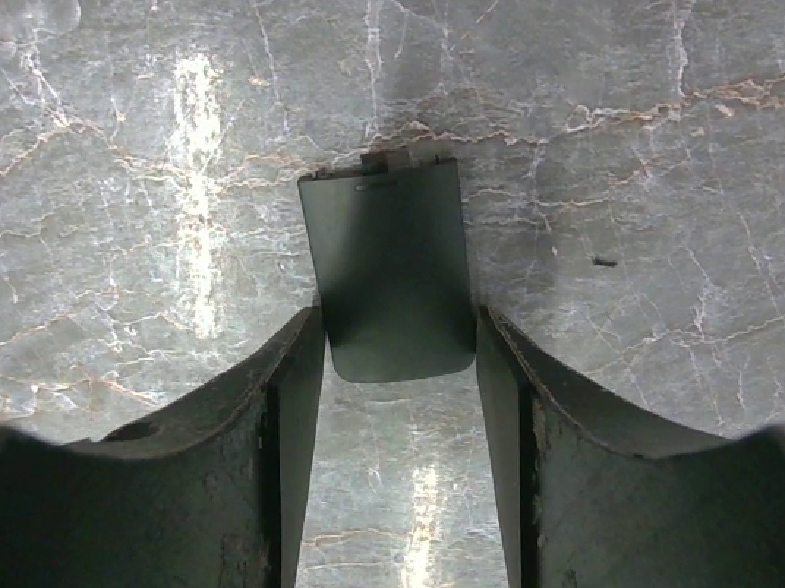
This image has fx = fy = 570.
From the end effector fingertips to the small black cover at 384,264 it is 1.8 cm.
